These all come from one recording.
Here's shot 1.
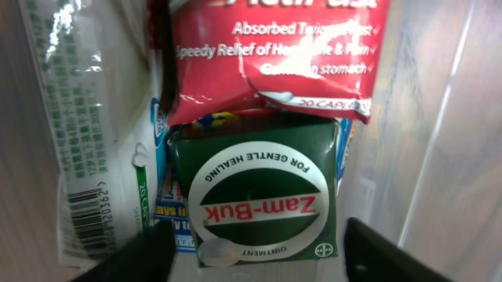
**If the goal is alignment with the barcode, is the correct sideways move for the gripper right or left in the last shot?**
left

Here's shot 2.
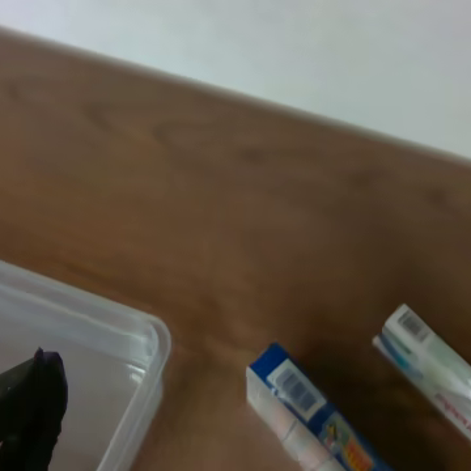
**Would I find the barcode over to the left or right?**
right

